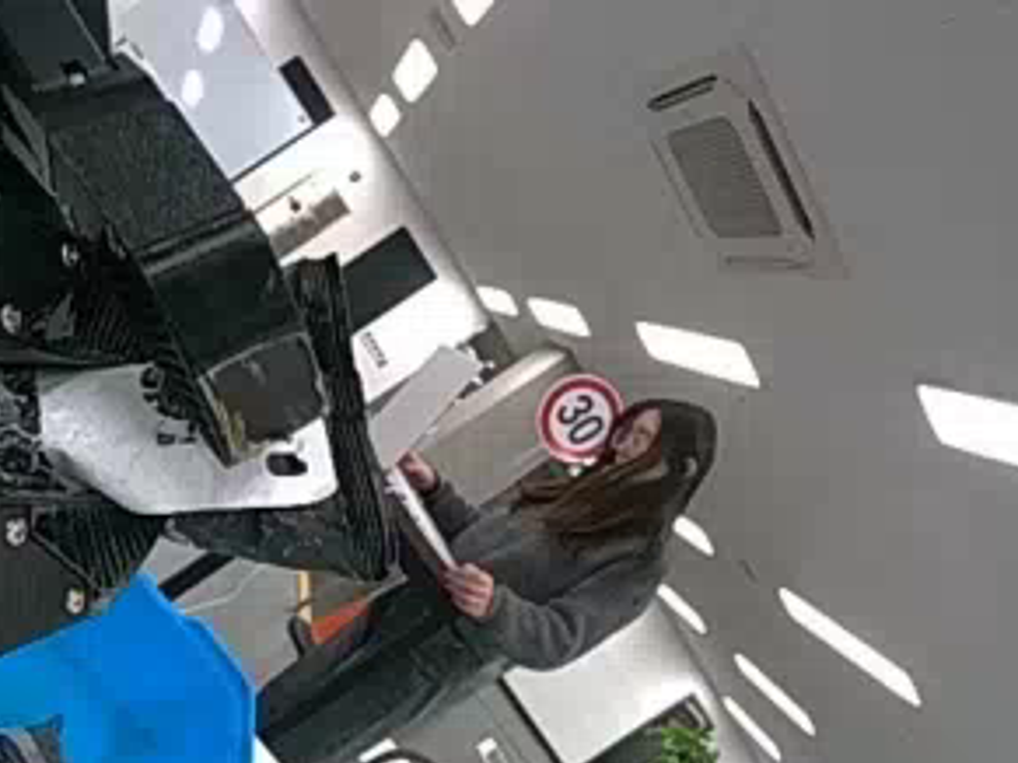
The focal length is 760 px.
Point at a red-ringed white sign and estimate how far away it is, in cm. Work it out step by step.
Position in the image: (582, 400)
Endpoints: (559, 455), (595, 375)
Apparent size = sqrt((595 - 559)^2 + (455 - 375)^2) = 88 px
True size ≈ 47.0 cm
Distance from the camera = focal length * true size / apparent size = 760 * 47.0 / 88 = 405.9 cm
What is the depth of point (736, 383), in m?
4.14
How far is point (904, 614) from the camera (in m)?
3.98
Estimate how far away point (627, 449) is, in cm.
170.2
